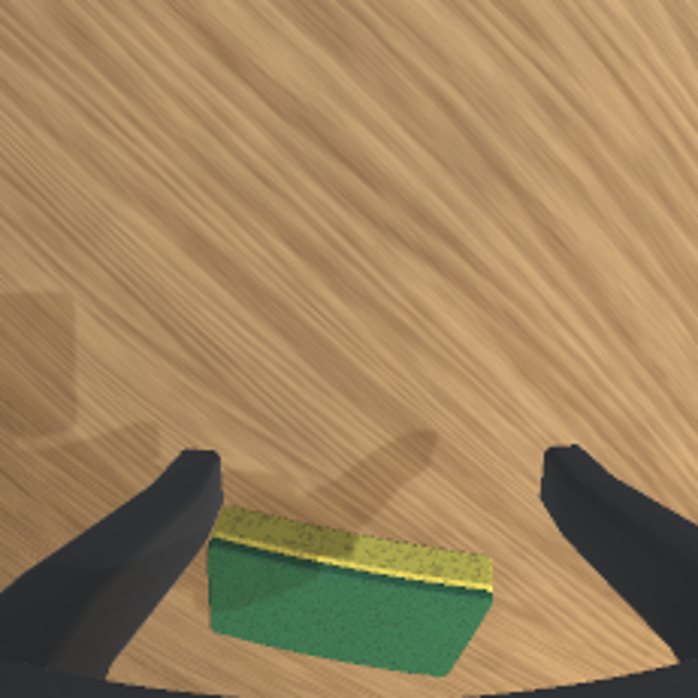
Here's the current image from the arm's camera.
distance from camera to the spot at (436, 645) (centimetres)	24.5
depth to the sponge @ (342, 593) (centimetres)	23.0
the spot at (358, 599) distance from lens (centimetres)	23.1
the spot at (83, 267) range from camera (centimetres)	19.3
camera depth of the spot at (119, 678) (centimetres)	39.2
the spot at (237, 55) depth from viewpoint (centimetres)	14.8
